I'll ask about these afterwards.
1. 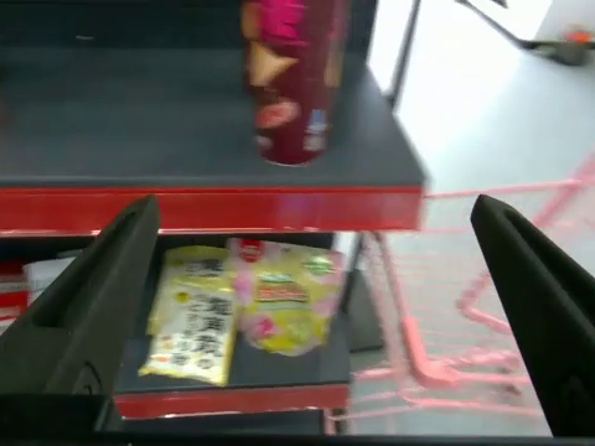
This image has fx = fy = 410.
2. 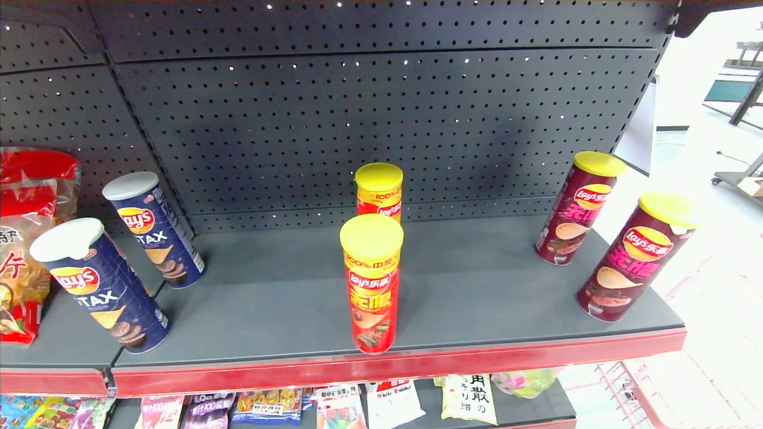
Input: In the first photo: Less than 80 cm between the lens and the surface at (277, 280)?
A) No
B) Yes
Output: B
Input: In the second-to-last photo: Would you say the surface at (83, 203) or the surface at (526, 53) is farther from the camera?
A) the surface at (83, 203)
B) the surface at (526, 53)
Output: B
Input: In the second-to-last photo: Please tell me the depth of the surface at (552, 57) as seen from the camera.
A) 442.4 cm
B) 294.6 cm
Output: B
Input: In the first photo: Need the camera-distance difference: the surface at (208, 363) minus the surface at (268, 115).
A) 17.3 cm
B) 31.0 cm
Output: B
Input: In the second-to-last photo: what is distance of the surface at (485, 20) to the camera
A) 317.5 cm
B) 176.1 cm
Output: A
